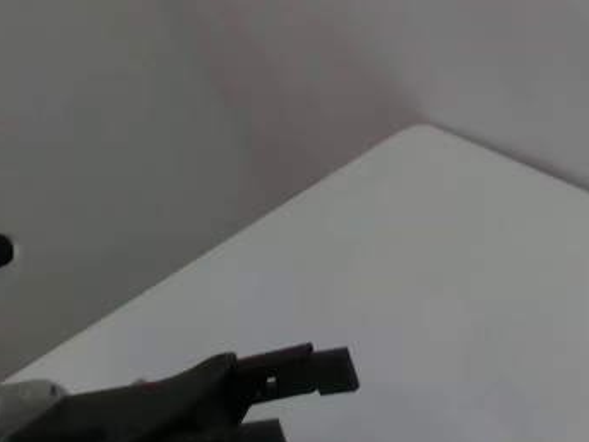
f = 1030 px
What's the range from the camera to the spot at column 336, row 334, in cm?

74.6

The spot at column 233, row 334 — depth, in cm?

81.0

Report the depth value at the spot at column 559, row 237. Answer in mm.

721

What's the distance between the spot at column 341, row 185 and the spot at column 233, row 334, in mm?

200

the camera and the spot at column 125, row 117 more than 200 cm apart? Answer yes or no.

No.

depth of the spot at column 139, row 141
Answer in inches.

46.7

